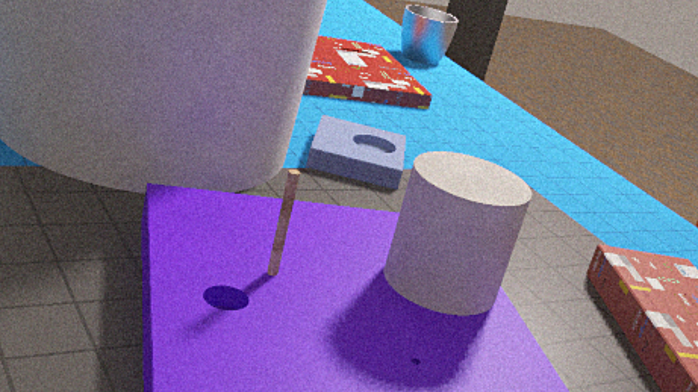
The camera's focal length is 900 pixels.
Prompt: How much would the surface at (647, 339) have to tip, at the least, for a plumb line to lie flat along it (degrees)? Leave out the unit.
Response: 0

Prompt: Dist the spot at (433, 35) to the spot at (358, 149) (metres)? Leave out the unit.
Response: 0.290

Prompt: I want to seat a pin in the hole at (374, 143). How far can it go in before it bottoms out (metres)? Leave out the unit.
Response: 0.006

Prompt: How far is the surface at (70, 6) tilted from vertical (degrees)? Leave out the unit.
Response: 2

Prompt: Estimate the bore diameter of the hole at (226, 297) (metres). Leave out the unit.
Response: 0.018

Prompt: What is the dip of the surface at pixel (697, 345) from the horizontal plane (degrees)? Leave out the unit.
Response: 0

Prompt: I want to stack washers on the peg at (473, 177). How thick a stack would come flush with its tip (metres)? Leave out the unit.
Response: 0.054

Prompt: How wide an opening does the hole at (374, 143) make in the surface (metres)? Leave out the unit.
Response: 0.029

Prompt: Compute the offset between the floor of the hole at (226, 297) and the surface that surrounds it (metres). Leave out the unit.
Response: 0.010

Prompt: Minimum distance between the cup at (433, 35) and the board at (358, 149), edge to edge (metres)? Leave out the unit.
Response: 0.240

